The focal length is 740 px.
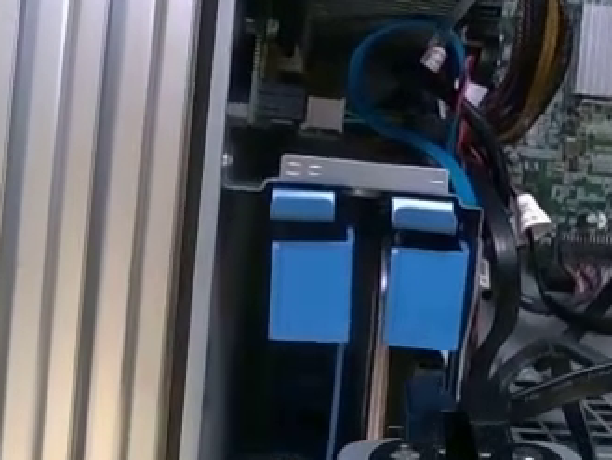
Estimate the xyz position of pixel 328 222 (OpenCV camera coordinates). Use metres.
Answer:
(0.006, -0.002, 0.192)

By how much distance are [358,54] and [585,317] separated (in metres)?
0.162

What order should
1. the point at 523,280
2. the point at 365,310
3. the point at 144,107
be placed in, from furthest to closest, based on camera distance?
the point at 144,107 > the point at 523,280 > the point at 365,310

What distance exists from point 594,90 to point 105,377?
26.0cm

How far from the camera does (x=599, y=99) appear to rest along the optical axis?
0.313 m

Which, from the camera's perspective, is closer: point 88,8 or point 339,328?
point 339,328

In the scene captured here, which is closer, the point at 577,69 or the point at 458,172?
the point at 458,172

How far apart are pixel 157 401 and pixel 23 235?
99mm

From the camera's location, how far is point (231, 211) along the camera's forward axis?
0.194 m

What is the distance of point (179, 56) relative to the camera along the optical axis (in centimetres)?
34.9

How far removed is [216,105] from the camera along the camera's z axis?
0.177 metres

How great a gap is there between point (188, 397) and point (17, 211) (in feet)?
0.676

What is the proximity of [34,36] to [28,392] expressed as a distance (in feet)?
0.541

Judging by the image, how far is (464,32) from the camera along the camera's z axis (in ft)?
1.004

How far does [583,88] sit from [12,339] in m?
0.284

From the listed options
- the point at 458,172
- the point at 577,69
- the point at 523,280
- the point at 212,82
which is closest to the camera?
the point at 212,82

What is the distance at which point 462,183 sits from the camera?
0.231 metres

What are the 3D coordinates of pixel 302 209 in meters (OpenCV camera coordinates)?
(0.000, -0.005, 0.187)

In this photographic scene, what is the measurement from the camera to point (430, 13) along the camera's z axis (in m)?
0.228

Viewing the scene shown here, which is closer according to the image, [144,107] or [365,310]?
[365,310]

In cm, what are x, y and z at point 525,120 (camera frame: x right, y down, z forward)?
(8.0, -4.0, 25.9)

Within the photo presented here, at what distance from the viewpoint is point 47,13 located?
0.348 metres

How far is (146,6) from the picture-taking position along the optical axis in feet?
1.139
